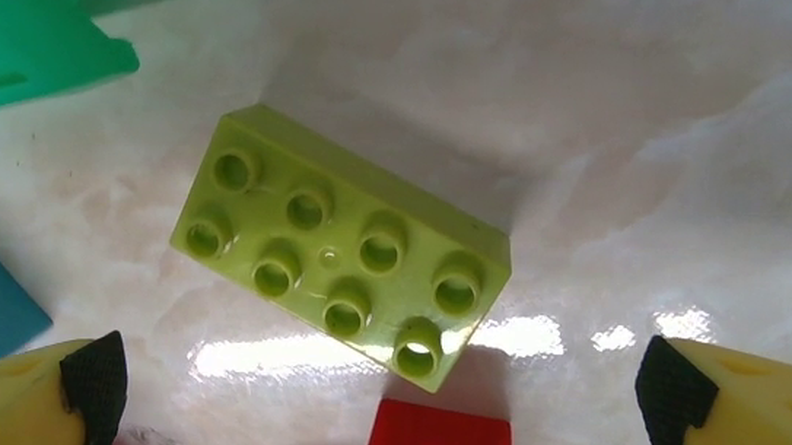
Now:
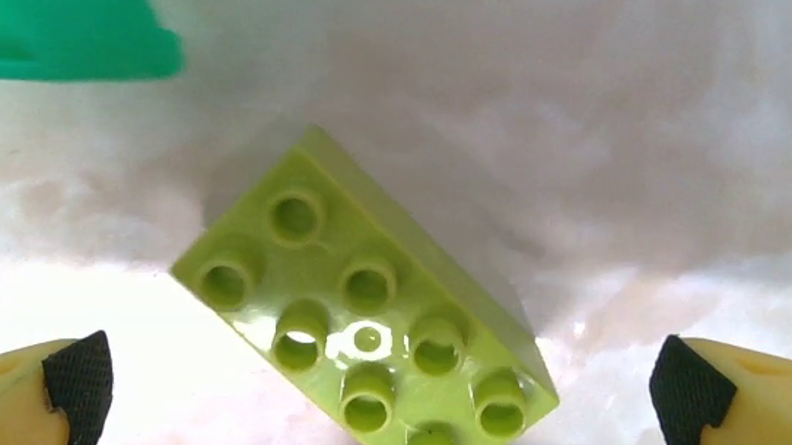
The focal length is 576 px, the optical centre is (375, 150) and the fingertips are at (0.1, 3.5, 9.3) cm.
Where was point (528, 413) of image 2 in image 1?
[483, 289]
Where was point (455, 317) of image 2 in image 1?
[391, 220]
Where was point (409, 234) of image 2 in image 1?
[347, 166]
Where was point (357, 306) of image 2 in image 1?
[304, 229]
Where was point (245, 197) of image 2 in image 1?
[200, 167]
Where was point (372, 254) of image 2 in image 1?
[301, 184]
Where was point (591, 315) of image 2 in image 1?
[560, 208]
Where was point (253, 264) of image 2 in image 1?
[217, 218]
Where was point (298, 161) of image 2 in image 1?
[226, 127]
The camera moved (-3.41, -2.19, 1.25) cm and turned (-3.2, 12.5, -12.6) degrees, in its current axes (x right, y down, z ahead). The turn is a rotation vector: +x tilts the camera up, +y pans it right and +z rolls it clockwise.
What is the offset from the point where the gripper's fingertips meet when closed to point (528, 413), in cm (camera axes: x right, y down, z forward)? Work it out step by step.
In image 1: (483, 289)
Lens distortion: small
Without the rotation = (483, 289) rotated by (3.2, -12.5, 12.6) degrees = (328, 260)
Disparity in x = 328 - 528 = -200 px
Pixels from centre = 328 - 375 = -47 px
Depth = (focal length · move right - pixels from centre · move ahead) / disparity = (576 · (-3.41) - (-47) · 1.25) / (-200) = (-1964.16 - (-58.75)) / (-200) = -1905.41 / (-200) = 9.5 cm
Right of the camera = (x - centre x) · depth / focal length = (528 - 375) · 9.5 / 576 = 2.5 cm
Down from the camera = (y - centre y) · depth / focal length = (413 - 150) · 9.5 / 576 = 4.3 cm
Offset = (right, down, depth) - fingertips = (2.5, 4.3, 9.5) - (0.1, 3.5, 9.3) = (2.4, 0.8, 0.2) cm
Would the fingertips close on that exact spot? maybe
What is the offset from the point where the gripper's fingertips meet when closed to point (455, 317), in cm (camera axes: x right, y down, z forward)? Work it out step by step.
In image 1: (391, 220)
Lens distortion: small
Without the rotation = (391, 220) rotated by (3.2, -12.5, 12.6) degrees = (253, 177)
Disparity in x = 253 - 455 = -202 px
Pixels from centre = 253 - 375 = -122 px
Depth = (focal length · move right - pixels from centre · move ahead) / disparity = (576 · (-3.41) - (-122) · 1.25) / (-202) = (-1964.16 - (-152.5)) / (-202) = -1811.66 / (-202) = 9.0 cm
Right of the camera = (x - centre x) · depth / focal length = (455 - 375) · 9.0 / 576 = 1.2 cm
Down from the camera = (y - centre y) · depth / focal length = (317 - 150) · 9.0 / 576 = 2.6 cm
Offset = (right, down, depth) - fingertips = (1.2, 2.6, 9.0) - (0.1, 3.5, 9.3) = (1.1, -0.9, -0.3) cm
Would the fingertips close on that exact spot? yes
